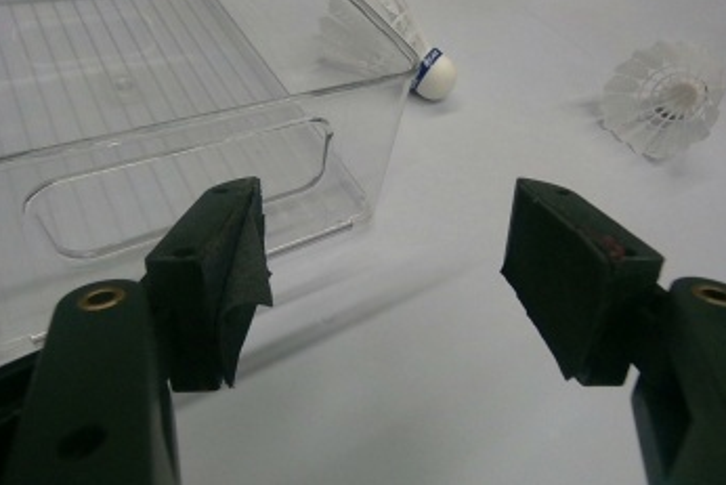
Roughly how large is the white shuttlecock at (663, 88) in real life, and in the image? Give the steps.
Physical size: about 6.5 cm
Edge pixels: (647, 156), (675, 42)
Apparent size = sqrt((675 - 647)^2 + (156 - 42)^2) = 117 px
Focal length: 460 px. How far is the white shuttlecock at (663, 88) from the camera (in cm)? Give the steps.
Distance from the camera = focal length * physical size / apparent size = 460 * 6.5 / 117 = 25.6 cm
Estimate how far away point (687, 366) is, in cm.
6.5
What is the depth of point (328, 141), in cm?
15.2
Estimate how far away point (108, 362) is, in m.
0.062
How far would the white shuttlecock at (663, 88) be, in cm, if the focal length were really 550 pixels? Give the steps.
Distance from the camera = focal length * physical size / apparent size = 550 * 6.5 / 117 = 30.6 cm
